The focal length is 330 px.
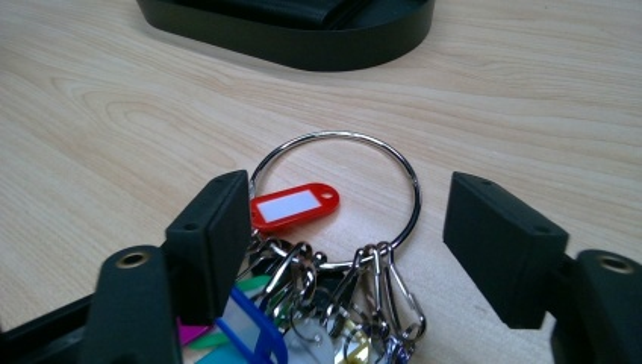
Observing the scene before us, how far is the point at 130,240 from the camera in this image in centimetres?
16.1

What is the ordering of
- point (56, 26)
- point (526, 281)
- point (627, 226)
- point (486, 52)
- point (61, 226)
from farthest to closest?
point (56, 26) → point (486, 52) → point (61, 226) → point (627, 226) → point (526, 281)

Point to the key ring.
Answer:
(338, 199)

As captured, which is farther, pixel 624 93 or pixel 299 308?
pixel 624 93

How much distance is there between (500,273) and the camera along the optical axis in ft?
0.26

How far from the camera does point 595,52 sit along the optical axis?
222mm

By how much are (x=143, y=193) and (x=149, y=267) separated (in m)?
0.13

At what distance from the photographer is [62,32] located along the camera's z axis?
0.31m

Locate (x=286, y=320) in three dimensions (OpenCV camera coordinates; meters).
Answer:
(-0.011, 0.047, 0.113)

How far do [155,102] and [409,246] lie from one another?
195mm

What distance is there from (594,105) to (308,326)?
206 millimetres

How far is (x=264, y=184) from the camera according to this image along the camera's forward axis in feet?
0.57

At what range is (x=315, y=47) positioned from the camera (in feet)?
0.72

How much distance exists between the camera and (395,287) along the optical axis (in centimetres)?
13.2

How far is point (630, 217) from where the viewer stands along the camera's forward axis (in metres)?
0.14

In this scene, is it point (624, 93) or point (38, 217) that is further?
point (624, 93)

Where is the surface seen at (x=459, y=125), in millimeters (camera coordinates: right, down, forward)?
(81, -34, 190)

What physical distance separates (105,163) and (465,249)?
0.20 metres
